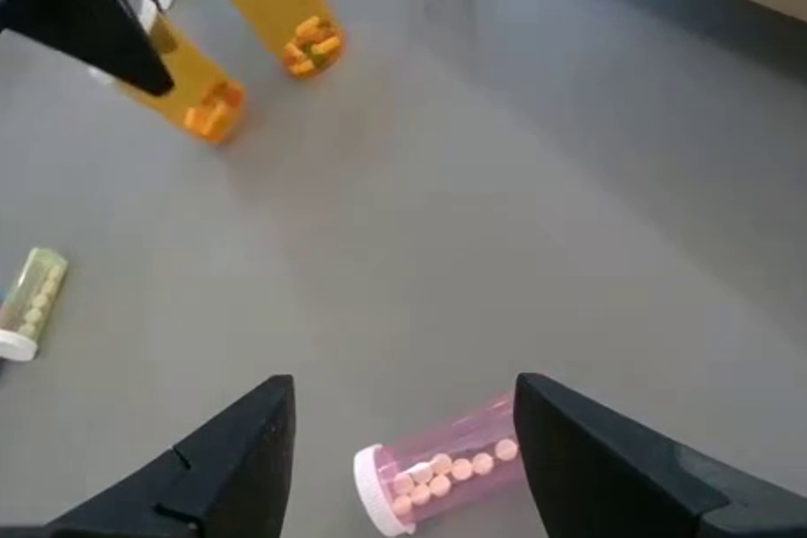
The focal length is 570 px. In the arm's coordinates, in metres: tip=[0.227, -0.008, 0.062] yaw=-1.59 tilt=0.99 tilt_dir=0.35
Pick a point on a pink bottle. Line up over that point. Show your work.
Pink bottle: pixel (433, 465)
Where the gripper would land: (533, 494)
Offset right in the picture ≈ -0.024 m
Offset up in the picture ≈ 0.008 m
Picture right, in the arm's axes = (cos(yaw), sin(yaw)) = (cos(-1.59), sin(-1.59)) = (-0.019, -1.000)
Picture up, in the arm's axes = (-sin(yaw), cos(yaw)) = (1.000, -0.019)
Move = offset right · picture right + offset up · picture up = -0.024 · (-0.019, -1.000) + 0.008 · (1.000, -0.019) = (0.008, 0.024) m
Target = tip + move = (0.227, -0.008) + (0.008, 0.024) = (0.235, 0.016) m
Length of the move = √(0.008² + 0.024²) = 0.025 m
Lined up to begin with (within 0.02 m)? 0.025 ≥ 0.02, so no
